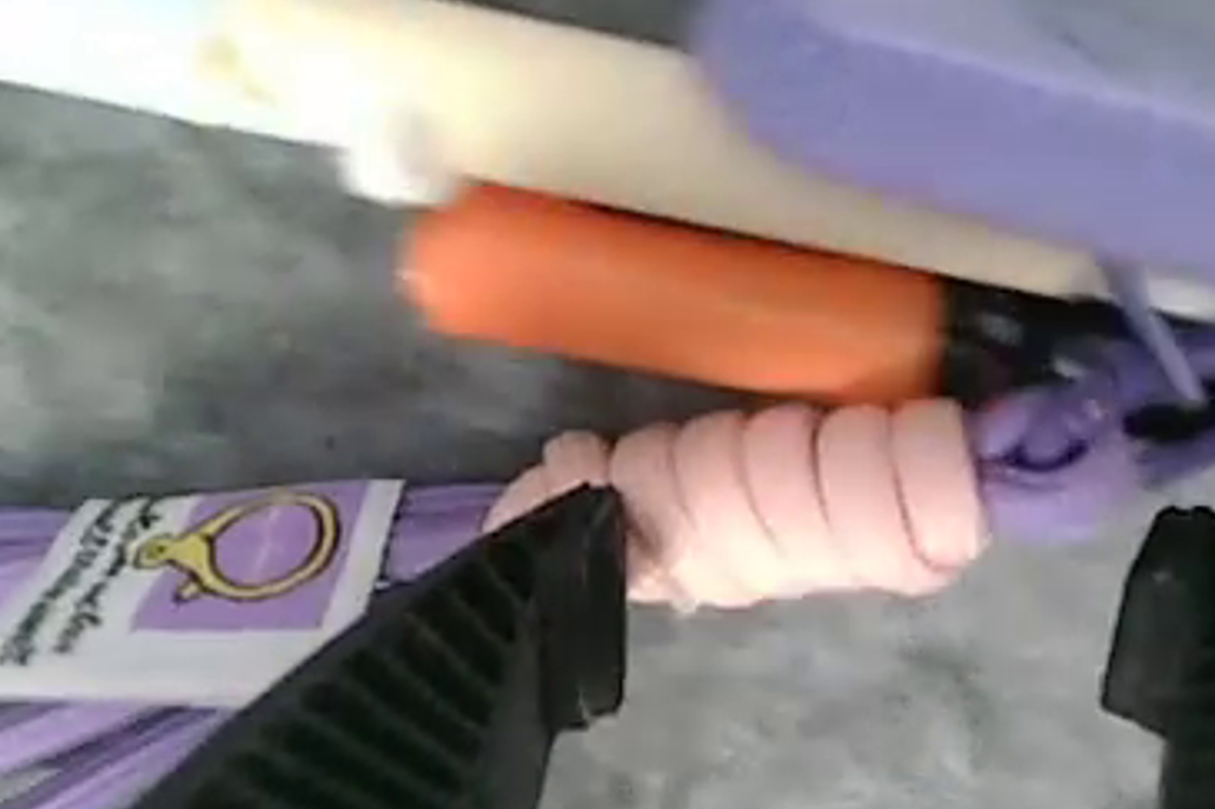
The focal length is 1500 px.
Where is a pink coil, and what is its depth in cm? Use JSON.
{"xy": [773, 497], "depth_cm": 12.5}
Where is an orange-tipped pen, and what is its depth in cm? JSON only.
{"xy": [660, 297], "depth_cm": 12.3}
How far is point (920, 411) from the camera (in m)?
0.126
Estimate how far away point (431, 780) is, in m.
0.096
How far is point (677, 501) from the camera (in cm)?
12.8
